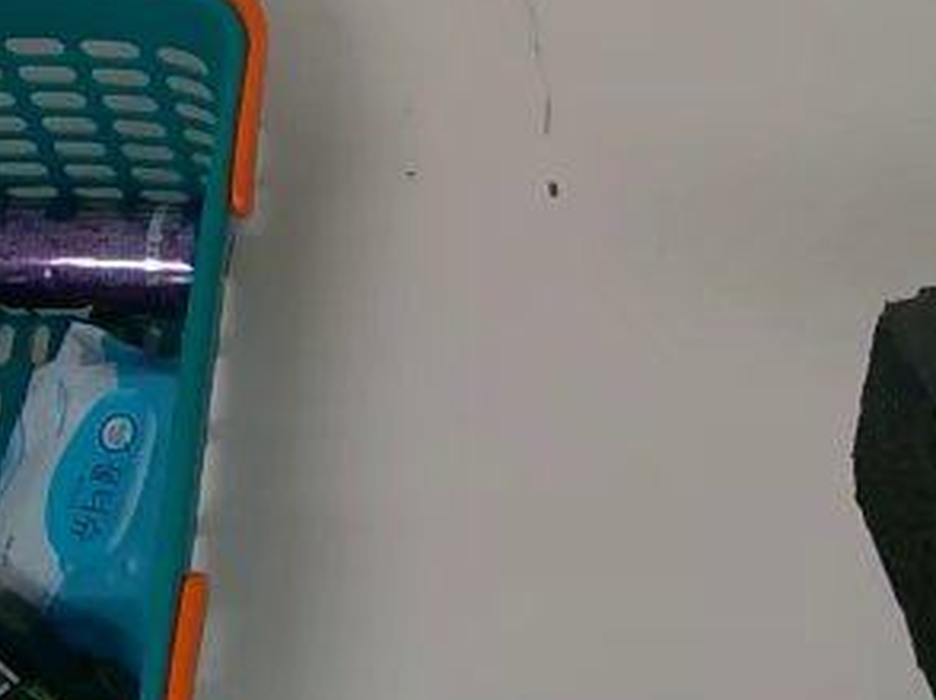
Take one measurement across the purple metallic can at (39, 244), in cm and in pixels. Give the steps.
True size ≈ 5.0 cm
Endpoints: (39, 205), (39, 310)
Size in pixels = 310 - 205 = 105 px
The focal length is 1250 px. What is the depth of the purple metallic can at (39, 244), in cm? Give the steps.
Depth = focal length * true size / size in pixels = 1250 * 5.0 / 105 = 59.5 cm
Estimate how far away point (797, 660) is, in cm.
42.0
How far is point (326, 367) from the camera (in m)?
0.47
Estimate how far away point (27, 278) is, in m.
0.58
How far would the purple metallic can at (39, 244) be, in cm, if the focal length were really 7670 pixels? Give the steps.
Depth = focal length * true size / size in pixels = 7670 * 5.0 / 105 = 365.2 cm
